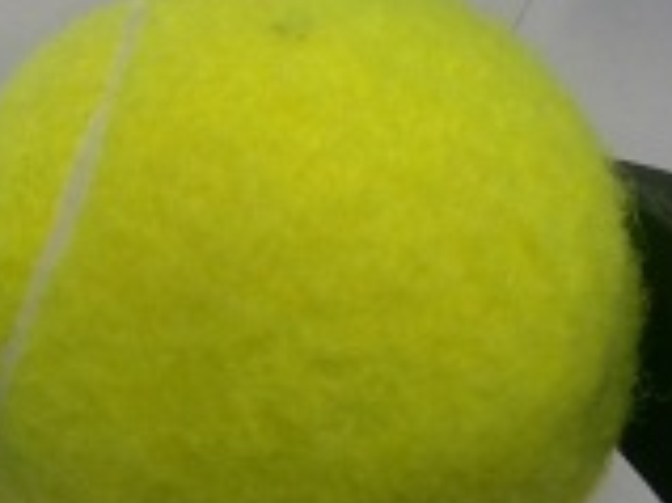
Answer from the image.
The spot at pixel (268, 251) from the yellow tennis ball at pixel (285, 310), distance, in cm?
Straight line: 0.5 centimetres.
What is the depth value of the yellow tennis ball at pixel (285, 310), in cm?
The yellow tennis ball at pixel (285, 310) sits about 7.5 centimetres away.
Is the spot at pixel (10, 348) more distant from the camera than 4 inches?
no
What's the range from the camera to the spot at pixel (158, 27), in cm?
Roughly 8.4 centimetres.
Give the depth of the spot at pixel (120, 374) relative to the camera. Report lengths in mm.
Roughly 76 millimetres.
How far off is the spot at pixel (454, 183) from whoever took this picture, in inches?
Depth: 3.2 inches.
